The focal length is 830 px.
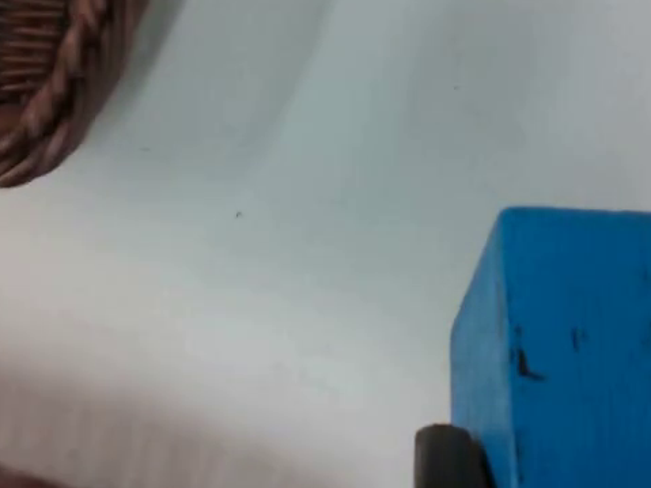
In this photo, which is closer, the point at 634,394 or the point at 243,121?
the point at 634,394

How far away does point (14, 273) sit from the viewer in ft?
0.980

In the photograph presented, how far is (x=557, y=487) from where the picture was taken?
8.6 cm

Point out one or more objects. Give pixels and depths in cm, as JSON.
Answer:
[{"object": "cube", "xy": [620, 381], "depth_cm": 9.0}]

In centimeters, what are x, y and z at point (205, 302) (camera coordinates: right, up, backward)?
(-4.3, -2.1, -29.9)

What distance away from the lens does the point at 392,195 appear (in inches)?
11.95

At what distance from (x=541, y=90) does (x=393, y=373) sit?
0.387 feet

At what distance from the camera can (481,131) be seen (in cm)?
30.6

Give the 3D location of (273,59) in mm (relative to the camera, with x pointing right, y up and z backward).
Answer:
(-19, 68, -307)

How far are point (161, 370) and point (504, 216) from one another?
0.216 metres

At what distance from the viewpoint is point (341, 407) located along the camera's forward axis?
0.296 meters

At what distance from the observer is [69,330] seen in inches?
11.70

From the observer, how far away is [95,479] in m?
0.291

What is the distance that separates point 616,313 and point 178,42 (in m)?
0.244

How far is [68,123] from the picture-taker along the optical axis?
0.772 ft

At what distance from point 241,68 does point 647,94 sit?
0.150 metres
